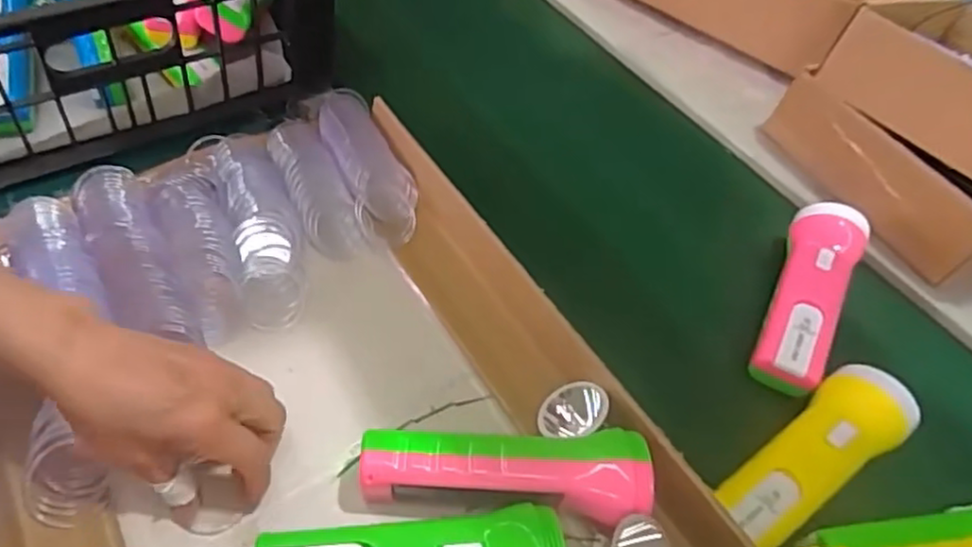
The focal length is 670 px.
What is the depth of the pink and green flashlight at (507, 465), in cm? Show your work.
Opposite edges: (358, 478), (655, 479)
Actual span ~ 16.9 cm
Apparent span = sqrt((655 - 358)**2 + (479 - 478)**2) = 297 px
Depth = focal length * actual span / apparent span = 670 * 16.9 / 297 = 38.1 cm
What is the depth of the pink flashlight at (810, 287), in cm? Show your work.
Opposite edges: (841, 203), (776, 390)
Actual span ~ 14.7 cm
Apparent span = sqrt((841 - 776)**2 + (390 - 203)**2) = 198 px
Depth = focal length * actual span / apparent span = 670 * 14.7 / 198 = 49.7 cm
